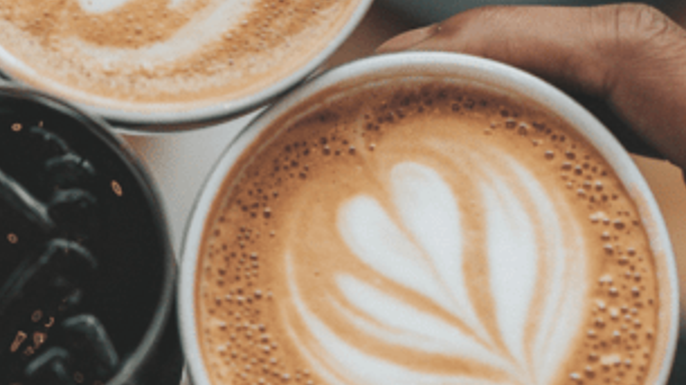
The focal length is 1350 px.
Tell me the distance from the viewpoint to the white ceramic coffee cup at (520, 93).
about 0.281 m
the depth at pixel (147, 233)?
about 0.246 m
Has the latte art cup at (385, 255) got more than 0.6 m of space between it and the camera?
nope
What distance separates pixel (16, 109) from the camera?
about 0.247 m
In this picture, how far from the camera is pixel (68, 190)?
about 0.244 m
